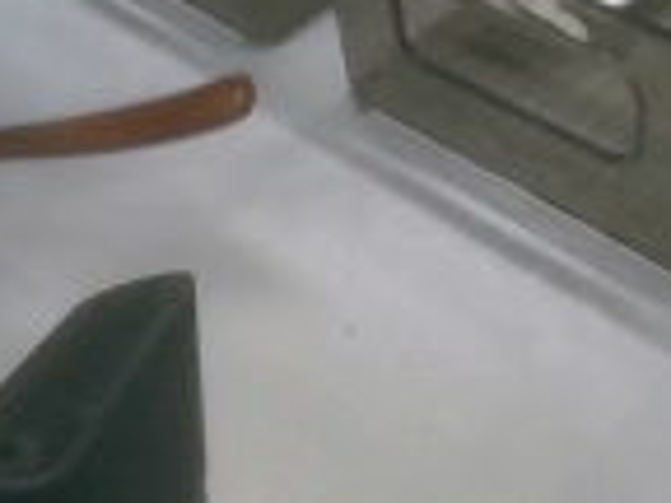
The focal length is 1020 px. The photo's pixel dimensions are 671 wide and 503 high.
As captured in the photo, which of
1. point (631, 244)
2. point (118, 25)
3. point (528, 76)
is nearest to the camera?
point (631, 244)

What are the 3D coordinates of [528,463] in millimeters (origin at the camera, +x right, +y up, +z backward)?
(47, -51, -239)

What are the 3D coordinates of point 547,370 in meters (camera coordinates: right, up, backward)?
(0.055, -0.030, -0.256)

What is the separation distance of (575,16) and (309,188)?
10.9 centimetres

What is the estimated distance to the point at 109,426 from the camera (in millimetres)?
73

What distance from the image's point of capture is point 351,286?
0.937 feet

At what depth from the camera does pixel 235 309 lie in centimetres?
28.7

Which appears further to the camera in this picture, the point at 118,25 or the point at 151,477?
the point at 118,25

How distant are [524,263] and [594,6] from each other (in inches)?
3.13

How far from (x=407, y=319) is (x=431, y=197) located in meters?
0.046

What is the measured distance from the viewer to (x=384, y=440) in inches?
9.86

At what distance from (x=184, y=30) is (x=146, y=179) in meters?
0.079

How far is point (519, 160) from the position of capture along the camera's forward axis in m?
0.290

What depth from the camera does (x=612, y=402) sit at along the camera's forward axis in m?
0.247

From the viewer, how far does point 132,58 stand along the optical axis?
1.233 ft

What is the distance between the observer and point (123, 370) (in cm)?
7.8

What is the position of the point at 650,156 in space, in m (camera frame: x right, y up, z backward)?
(0.078, 0.024, -0.247)

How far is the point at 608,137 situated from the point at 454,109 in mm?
48

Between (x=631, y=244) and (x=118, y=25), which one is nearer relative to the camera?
(x=631, y=244)

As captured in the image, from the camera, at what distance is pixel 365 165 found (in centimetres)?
31.8

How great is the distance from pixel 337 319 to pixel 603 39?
103 mm

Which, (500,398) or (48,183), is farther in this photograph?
(48,183)

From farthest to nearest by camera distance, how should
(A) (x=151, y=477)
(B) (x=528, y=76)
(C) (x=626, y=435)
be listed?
(B) (x=528, y=76) → (C) (x=626, y=435) → (A) (x=151, y=477)
